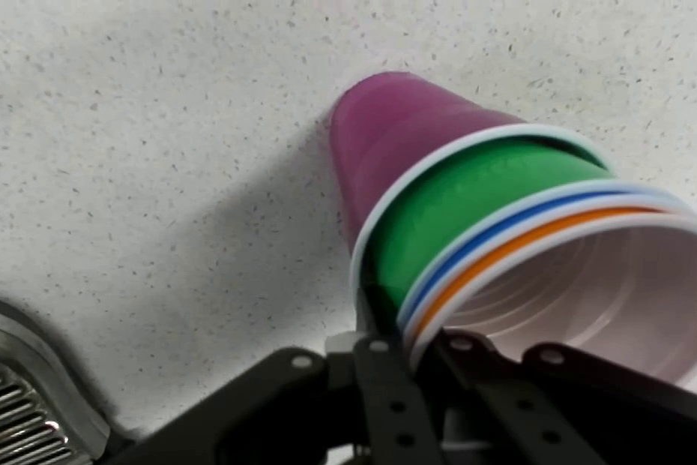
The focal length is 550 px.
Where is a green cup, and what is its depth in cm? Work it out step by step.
Position in the image: (500, 171)
Edges: (372, 264), (560, 149)
Apparent size = √((560 - 372)² + (264 - 149)²) = 220 px
Real size ≈ 6.3 cm
Distance = focal length · real size / apparent size = 550 · 6.3 / 220 = 15.8 cm
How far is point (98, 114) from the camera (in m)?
0.252
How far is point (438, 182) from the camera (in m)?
0.159
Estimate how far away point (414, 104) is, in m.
0.205
